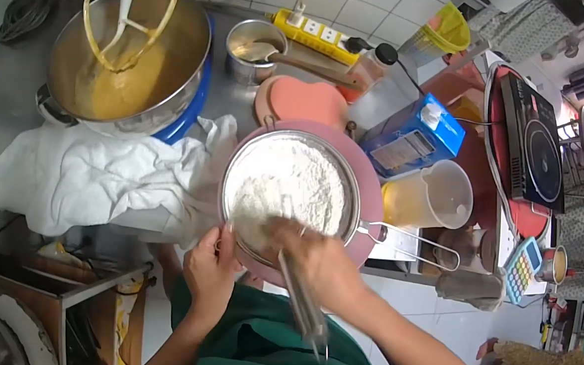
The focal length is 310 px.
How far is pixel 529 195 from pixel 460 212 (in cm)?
31.4

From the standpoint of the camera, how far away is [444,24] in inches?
54.89

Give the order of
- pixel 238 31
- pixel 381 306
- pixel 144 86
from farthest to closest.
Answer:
pixel 238 31 > pixel 144 86 > pixel 381 306

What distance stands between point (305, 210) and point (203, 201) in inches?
6.42

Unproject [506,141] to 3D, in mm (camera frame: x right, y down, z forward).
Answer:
(563, -122, 654)

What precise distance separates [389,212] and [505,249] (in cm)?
36.0

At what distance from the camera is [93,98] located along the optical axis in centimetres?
39.5

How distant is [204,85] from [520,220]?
2.651 ft

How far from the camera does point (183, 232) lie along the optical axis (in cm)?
47.2

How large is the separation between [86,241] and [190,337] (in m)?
0.978

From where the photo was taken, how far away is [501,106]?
665 mm

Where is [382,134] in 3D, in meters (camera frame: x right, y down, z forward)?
(0.156, -0.084, 0.508)

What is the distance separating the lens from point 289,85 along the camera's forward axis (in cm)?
53.1

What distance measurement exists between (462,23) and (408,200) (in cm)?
140.6

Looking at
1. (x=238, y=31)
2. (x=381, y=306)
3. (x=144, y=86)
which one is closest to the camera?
(x=381, y=306)

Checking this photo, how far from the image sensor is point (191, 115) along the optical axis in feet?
1.689

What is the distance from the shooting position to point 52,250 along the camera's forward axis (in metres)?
0.739

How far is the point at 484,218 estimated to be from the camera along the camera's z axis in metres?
0.864

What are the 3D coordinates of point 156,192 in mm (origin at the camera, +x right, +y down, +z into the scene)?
(-213, 13, 450)

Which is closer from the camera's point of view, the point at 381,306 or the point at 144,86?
the point at 381,306

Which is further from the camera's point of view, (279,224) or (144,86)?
(144,86)

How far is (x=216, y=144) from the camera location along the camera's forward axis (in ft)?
1.578
